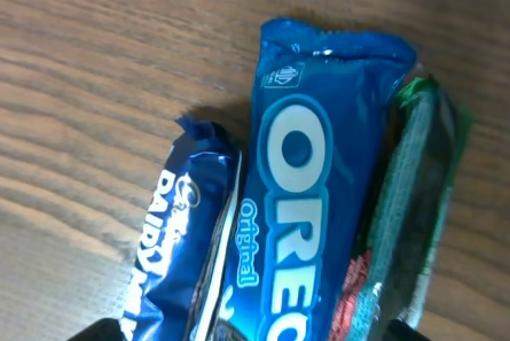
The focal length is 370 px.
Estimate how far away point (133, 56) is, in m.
0.166
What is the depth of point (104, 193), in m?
0.173
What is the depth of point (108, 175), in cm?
17.2
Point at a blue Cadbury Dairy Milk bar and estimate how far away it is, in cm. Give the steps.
Position in the image: (172, 273)
Edges: (136, 259), (219, 281)
Span in pixels = sqrt((219 - 136)^2 + (281 - 259)^2) = 86 px
Real span: about 3.6 cm
Distance = focal length * real span / span in pixels = 370 * 3.6 / 86 = 15.5 cm
